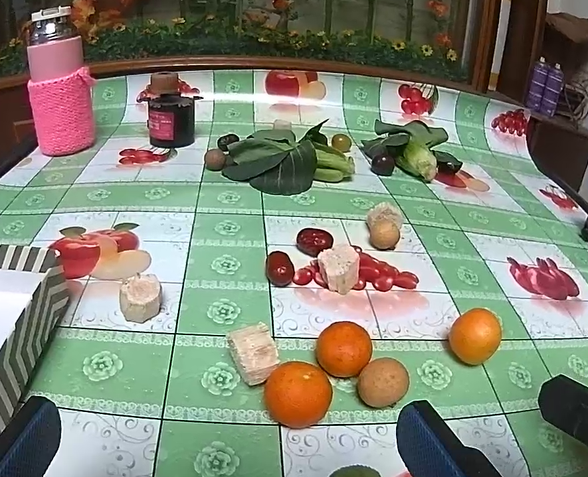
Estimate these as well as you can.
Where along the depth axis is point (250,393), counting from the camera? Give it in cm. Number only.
20.0
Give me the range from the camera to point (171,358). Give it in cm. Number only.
21.3
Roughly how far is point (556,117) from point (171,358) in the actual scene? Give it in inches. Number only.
67.5
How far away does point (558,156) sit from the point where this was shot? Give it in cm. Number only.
140.5
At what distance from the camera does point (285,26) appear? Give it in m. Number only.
1.235
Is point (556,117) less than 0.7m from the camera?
No.
